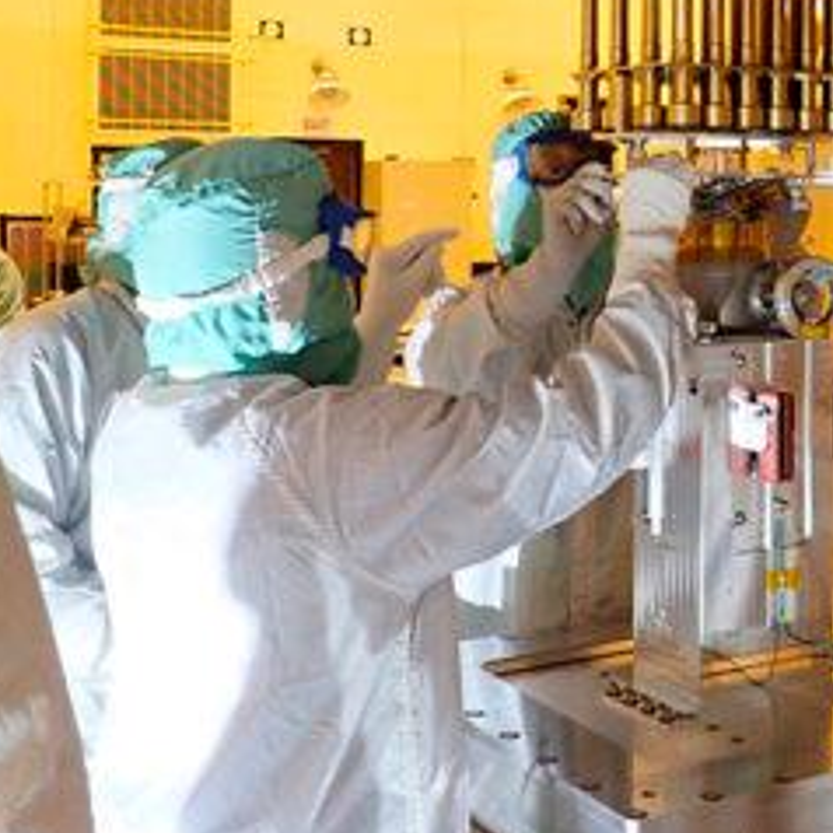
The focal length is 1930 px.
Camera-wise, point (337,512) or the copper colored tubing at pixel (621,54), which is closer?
Point (337,512).
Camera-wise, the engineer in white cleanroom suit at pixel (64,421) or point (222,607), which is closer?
Point (222,607).
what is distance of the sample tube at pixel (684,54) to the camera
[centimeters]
207.4 centimeters.
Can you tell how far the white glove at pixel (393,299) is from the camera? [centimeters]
208.6 centimeters.
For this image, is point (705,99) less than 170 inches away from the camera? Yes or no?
Yes.
